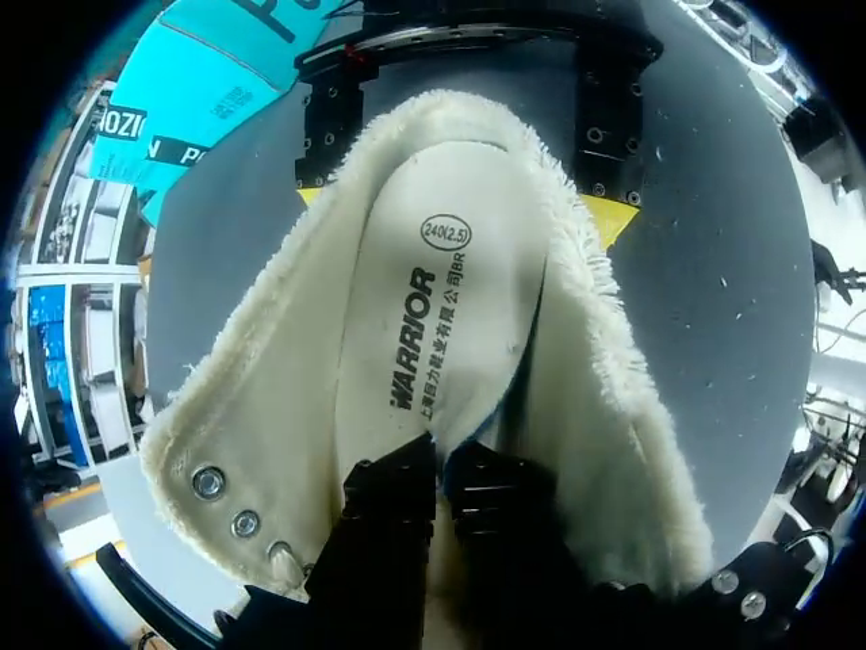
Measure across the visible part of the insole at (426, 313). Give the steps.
True size: about 6.0 cm
Edges: (349, 300), (529, 332)
Apparent size = sqrt((529 - 349)^2 + (332 - 300)^2) = 183 px
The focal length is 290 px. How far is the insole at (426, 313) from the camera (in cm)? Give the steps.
Distance = focal length * true size / apparent size = 290 * 6.0 / 183 = 9.5 cm
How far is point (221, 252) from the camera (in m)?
0.163
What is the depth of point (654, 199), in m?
0.086
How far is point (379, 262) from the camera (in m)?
0.092
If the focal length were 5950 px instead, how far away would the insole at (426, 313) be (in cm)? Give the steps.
Distance = focal length * true size / apparent size = 5950 * 6.0 / 183 = 195.1 cm
